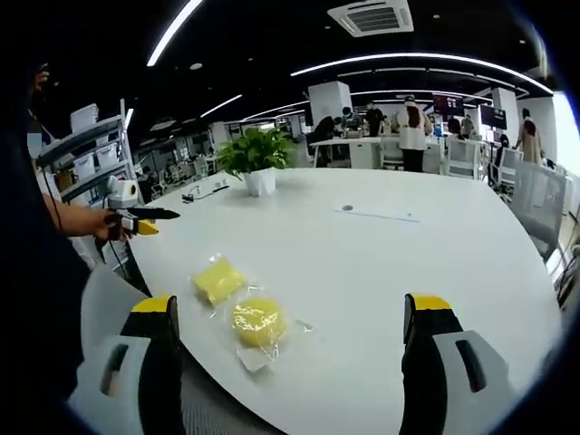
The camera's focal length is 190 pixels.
Question: From where this photo was taken, how far away is the surface at (159, 175)? [m] Just the number.
Answer: 4.754

Question: Say which is nearer to the lens: the table at (435, 263) or the surface at (138, 257).
Answer: table at (435, 263)

Question: Compare the square block at (217, 279) with the surface at (211, 168): which one is closer to the camera?
Answer: square block at (217, 279)

Question: What's the straight distance from the square block at (217, 279) over to the surface at (211, 168)? [m] Just the number.
Answer: 6.026

